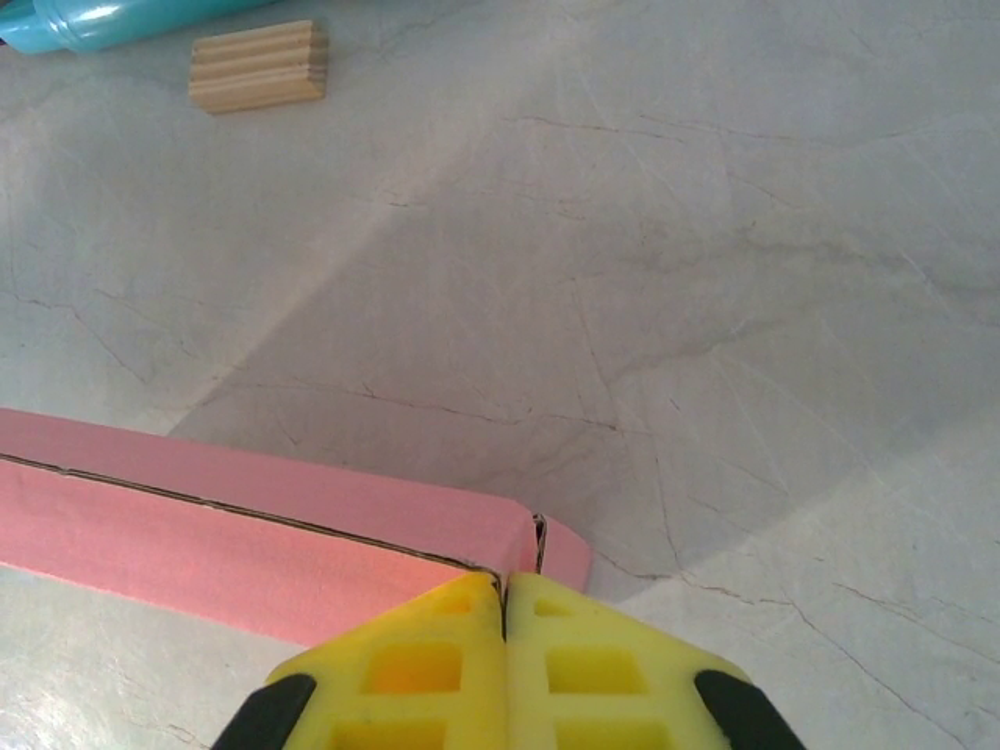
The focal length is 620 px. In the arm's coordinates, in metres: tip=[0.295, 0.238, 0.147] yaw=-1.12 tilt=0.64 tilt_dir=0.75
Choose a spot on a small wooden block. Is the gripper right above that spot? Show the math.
Small wooden block: at (269, 66)
Going straight down, the gripper lands at: (582, 528)
Offset right in the picture ≈ -0.126 m
Offset up in the picture ≈ 0.193 m
Picture right, in the arm's axes = (cos(yaw), sin(yaw)) = (cos(-1.12), sin(-1.12)) = (0.436, -0.900)
Picture up, in the arm's axes = (-sin(yaw), cos(yaw)) = (0.900, 0.436)
Move = offset right × picture right + offset up × picture up = -0.126 × (0.436, -0.900) + 0.193 × (0.900, 0.436) = (0.119, 0.198) m
Goal = tip + move = (0.295, 0.238) + (0.119, 0.198) = (0.414, 0.436) m
Length of the move = √(0.119² + 0.198²) = 0.231 m
Lined up (within 0.02 m)? 0.231 ≥ 0.02, so no
